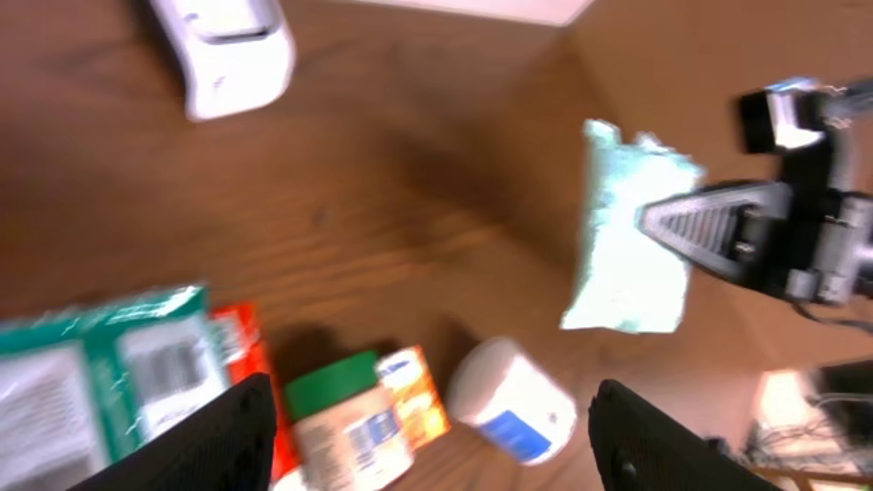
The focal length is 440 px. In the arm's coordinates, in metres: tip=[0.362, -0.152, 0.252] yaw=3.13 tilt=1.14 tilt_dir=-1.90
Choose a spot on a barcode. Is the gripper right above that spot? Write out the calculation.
Barcode: at (165, 368)
Spot straight below the gripper: (198, 486)
Error right in the image ~ -0.040 m
Error up in the image ~ 0.061 m
Image right, in the arm's axes = (cos(yaw), sin(yaw)) = (cos(3.13), sin(3.13)) = (-1.000, 0.012)
Image up, in the arm's axes = (-sin(yaw), cos(yaw)) = (-0.012, -1.000)
Move = error right * image right + error up * image up = -0.040 * (-1.000, 0.012) + 0.061 * (-0.012, -1.000) = (0.039, -0.061) m
Goal = tip + move = (0.362, -0.152) + (0.039, -0.061) = (0.401, -0.213) m
Length of the move = sqrt(0.039**2 + (-0.061)**2) = 0.072 m
Lined up (within 0.02 m)? 0.072 >= 0.02, so no
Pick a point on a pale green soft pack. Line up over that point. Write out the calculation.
Pale green soft pack: at (632, 274)
Spot straight below the gripper: (198, 486)
Error right in the image ~ 0.187 m
Error up in the image ~ 0.118 m
Image right, in the arm's axes = (cos(yaw), sin(yaw)) = (cos(3.13), sin(3.13)) = (-1.000, 0.012)
Image up, in the arm's axes = (-sin(yaw), cos(yaw)) = (-0.012, -1.000)
Move = error right * image right + error up * image up = 0.187 * (-1.000, 0.012) + 0.118 * (-0.012, -1.000) = (-0.188, -0.116) m
Goal = tip + move = (0.362, -0.152) + (-0.188, -0.116) = (0.174, -0.268) m
Length of the move = sqrt((-0.188)**2 + (-0.116)**2) = 0.221 m
Already lined up (within 0.02 m)? 0.221 >= 0.02, so no
